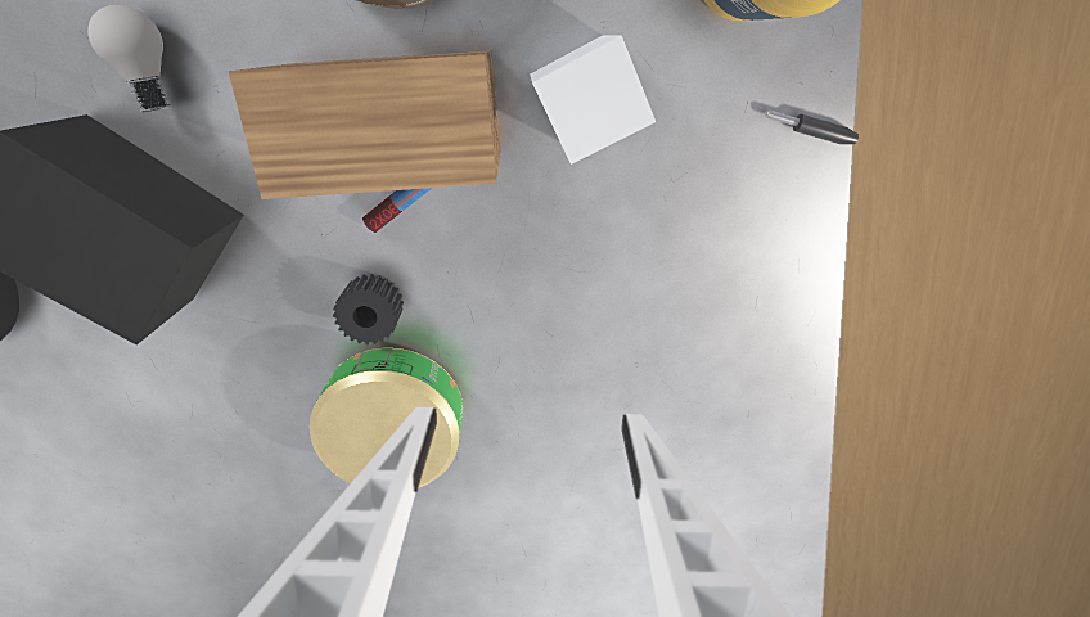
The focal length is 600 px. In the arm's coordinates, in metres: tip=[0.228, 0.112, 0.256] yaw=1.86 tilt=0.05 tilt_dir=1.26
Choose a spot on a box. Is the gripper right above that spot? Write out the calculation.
Box: pixel (104, 225)
Spot straight below the gripper: (524, 218)
Offset right in the image ~ -0.183 m
Offset up in the image ~ 0.008 m
Image right, in the arm's axes = (cos(yaw), sin(yaw)) = (cos(1.86), sin(1.86)) = (-0.285, 0.958)
Image up, in the arm's axes = (-sin(yaw), cos(yaw)) = (-0.958, -0.285)
Move = offset right * image right + offset up * image up = -0.183 * (-0.285, 0.958) + 0.008 * (-0.958, -0.285) = (0.044, -0.178) m
Target = tip + move = (0.228, 0.112) + (0.044, -0.178) = (0.272, -0.066) m
Length of the move = sqrt(0.044**2 + (-0.178)**2) = 0.183 m
Lined up (within 0.02 m)? 0.183 >= 0.02, so no
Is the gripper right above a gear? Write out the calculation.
Gear: pixel (364, 318)
Spot straight below the gripper: (524, 218)
Offset right in the image ~ -0.088 m
Offset up in the image ~ -0.057 m
Image right, in the arm's axes = (cos(yaw), sin(yaw)) = (cos(1.86), sin(1.86)) = (-0.285, 0.958)
Image up, in the arm's axes = (-sin(yaw), cos(yaw)) = (-0.958, -0.285)
Move = offset right * image right + offset up * image up = -0.088 * (-0.285, 0.958) + (-0.057) * (-0.958, -0.285) = (0.080, -0.068) m
Target = tip + move = (0.228, 0.112) + (0.080, -0.068) = (0.308, 0.044) m
Length of the move = sqrt(0.080**2 + (-0.068)**2) = 0.105 m
Lined up (within 0.02 m)? 0.105 >= 0.02, so no
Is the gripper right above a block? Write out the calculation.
Block: pixel (593, 97)
Spot straight below the gripper: (524, 218)
Offset right in the image ~ 0.026 m
Offset up in the image ~ 0.070 m
Image right, in the arm's axes = (cos(yaw), sin(yaw)) = (cos(1.86), sin(1.86)) = (-0.285, 0.958)
Image up, in the arm's axes = (-sin(yaw), cos(yaw)) = (-0.958, -0.285)
Move = offset right * image right + offset up * image up = 0.026 * (-0.285, 0.958) + 0.070 * (-0.958, -0.285) = (-0.074, 0.005) m
Target = tip + move = (0.228, 0.112) + (-0.074, 0.005) = (0.154, 0.117) m
Length of the move = sqrt((-0.074)**2 + 0.005**2) = 0.074 m
Lined up (within 0.02 m)? 0.074 >= 0.02, so no
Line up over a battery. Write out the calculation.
Battery: pixel (392, 207)
Spot straight below the gripper: (524, 218)
Offset right in the image ~ -0.068 m
Offset up in the image ~ 0.007 m
Image right, in the arm's axes = (cos(yaw), sin(yaw)) = (cos(1.86), sin(1.86)) = (-0.285, 0.958)
Image up, in the arm's axes = (-sin(yaw), cos(yaw)) = (-0.958, -0.285)
Move = offset right * image right + offset up * image up = -0.068 * (-0.285, 0.958) + 0.007 * (-0.958, -0.285) = (0.013, -0.067) m
Target = tip + move = (0.228, 0.112) + (0.013, -0.067) = (0.241, 0.045) m
Length of the move = sqrt(0.013**2 + (-0.067)**2) = 0.068 m
Lined up before moving (within 0.02 m)? 0.068 >= 0.02, so no
